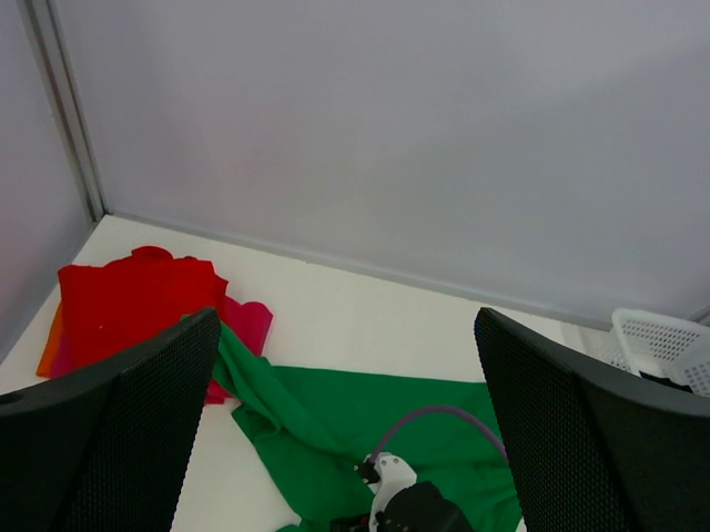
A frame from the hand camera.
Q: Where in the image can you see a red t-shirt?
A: <134, 299>
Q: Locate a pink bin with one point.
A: No pink bin in view, so I can't say.
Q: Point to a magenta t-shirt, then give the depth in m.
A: <251, 320>, 0.66m
